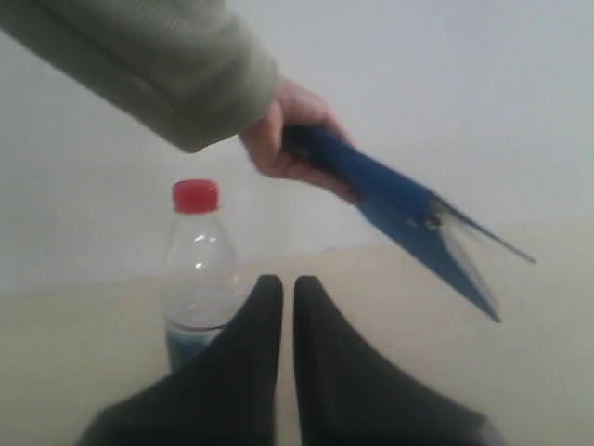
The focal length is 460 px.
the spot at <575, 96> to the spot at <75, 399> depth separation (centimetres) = 38.2
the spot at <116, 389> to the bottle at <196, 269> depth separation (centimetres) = 13.4
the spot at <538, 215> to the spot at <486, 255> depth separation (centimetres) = 16.8
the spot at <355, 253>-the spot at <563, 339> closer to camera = spot at <563, 339>
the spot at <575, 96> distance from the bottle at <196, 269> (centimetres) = 80.7
